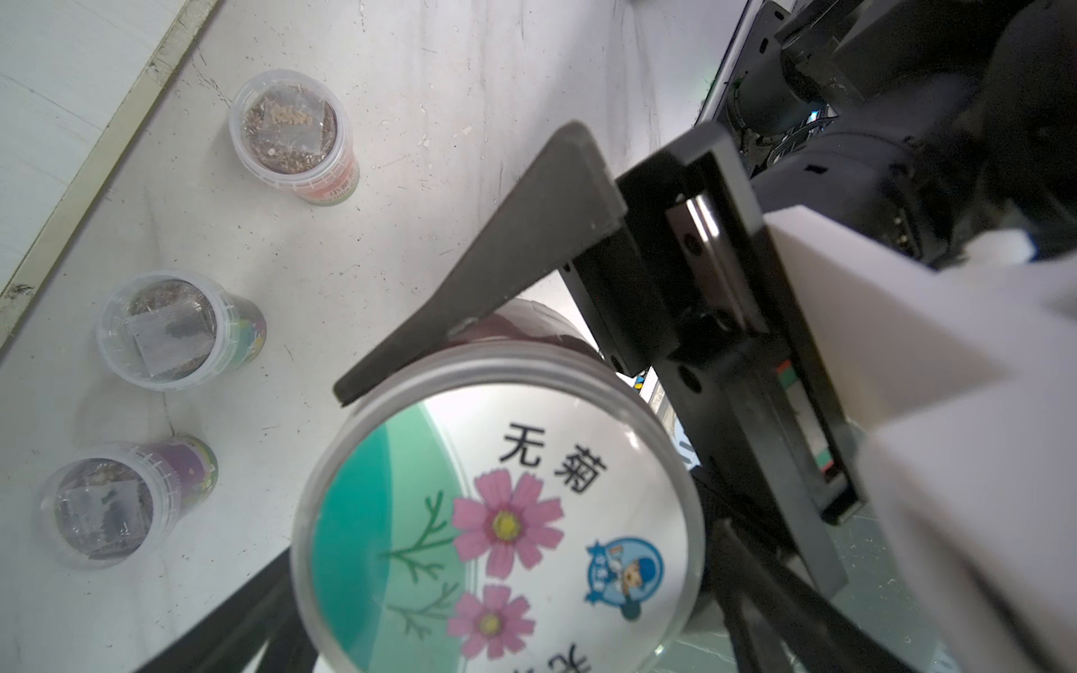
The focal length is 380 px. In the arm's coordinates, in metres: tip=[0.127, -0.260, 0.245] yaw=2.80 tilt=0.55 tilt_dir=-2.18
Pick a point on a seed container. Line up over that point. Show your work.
Seed container: at (495, 524)
Going straight down, the gripper lands at: (530, 545)
Error right in the picture ~ -0.011 m
Error up in the picture ~ 0.013 m
Picture right, in the arm's axes = (cos(yaw), sin(yaw)) = (cos(2.80), sin(2.80)) = (-0.942, 0.335)
Picture up, in the arm's axes = (-sin(yaw), cos(yaw)) = (-0.335, -0.942)
Move = error right * picture right + error up * picture up = -0.011 * (-0.942, 0.335) + 0.013 * (-0.335, -0.942) = (0.006, -0.016) m
Goal = tip + move = (0.127, -0.260) + (0.006, -0.016) = (0.133, -0.276) m
Distance to move = sqrt(0.006**2 + (-0.016)**2) = 0.017 m
Lined up before the move (within 0.02 m)? 0.017 < 0.02, so yes
